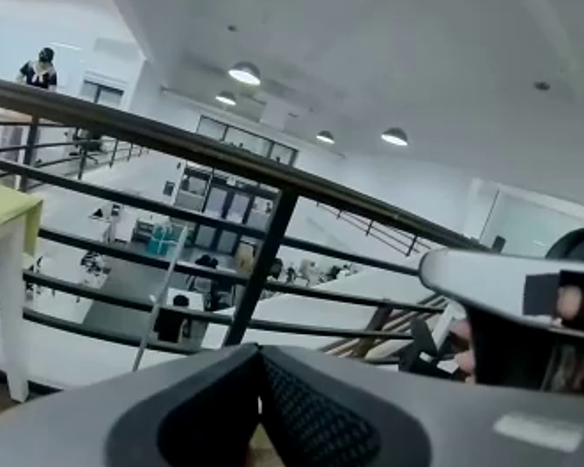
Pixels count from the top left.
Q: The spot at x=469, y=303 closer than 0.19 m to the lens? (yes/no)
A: yes
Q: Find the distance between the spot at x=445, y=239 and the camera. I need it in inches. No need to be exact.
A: 47 in
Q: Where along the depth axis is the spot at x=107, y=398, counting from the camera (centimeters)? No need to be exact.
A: 6 cm
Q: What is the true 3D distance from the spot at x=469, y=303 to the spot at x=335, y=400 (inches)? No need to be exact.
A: 4 in
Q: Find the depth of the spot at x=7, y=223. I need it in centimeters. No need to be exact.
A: 40 cm
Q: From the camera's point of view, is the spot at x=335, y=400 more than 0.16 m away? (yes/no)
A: no
